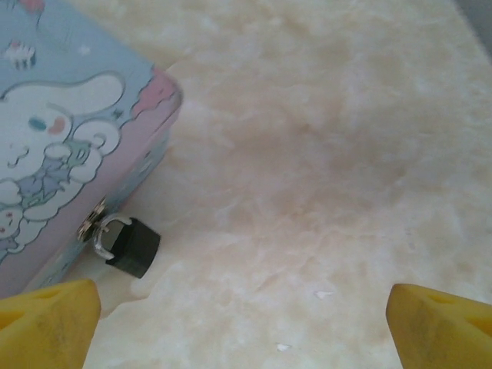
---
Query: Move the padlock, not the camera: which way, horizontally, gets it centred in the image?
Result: right
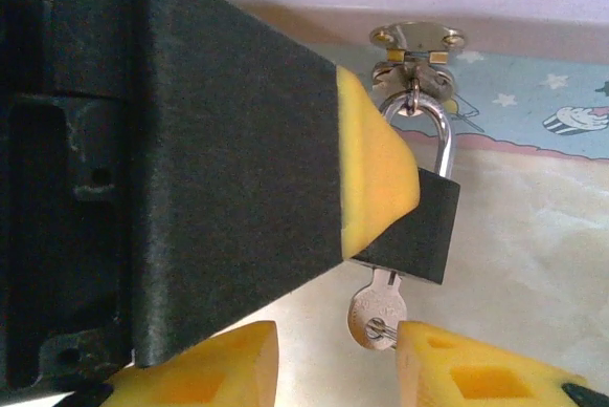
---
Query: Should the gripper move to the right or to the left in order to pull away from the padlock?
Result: left
